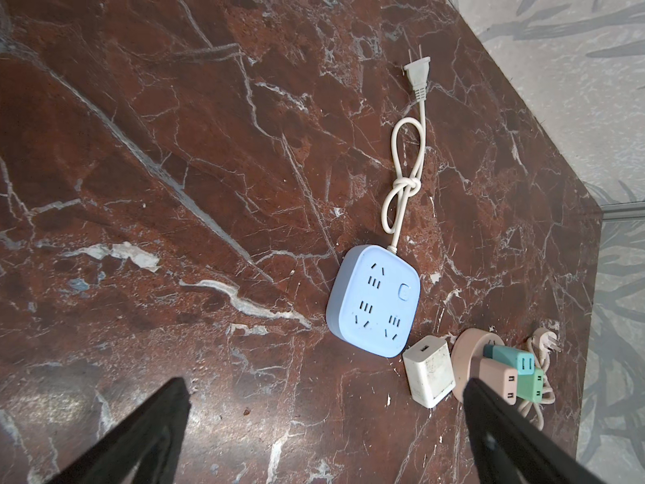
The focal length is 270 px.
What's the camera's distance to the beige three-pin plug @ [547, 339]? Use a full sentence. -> Looking through the camera, the beige three-pin plug @ [547, 339] is about 46.5 cm away.
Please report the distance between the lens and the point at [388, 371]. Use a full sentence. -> The camera is separated from the point at [388, 371] by 32.5 cm.
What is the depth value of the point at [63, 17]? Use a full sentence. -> The point at [63, 17] sits 19.2 cm from the camera.
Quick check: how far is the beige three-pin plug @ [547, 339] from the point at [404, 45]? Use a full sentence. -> The distance of the beige three-pin plug @ [547, 339] from the point at [404, 45] is about 50.4 cm.
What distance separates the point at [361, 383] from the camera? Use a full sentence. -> The camera sees the point at [361, 383] at a depth of 30.6 cm.
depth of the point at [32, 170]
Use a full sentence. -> The point at [32, 170] sits 18.3 cm from the camera.
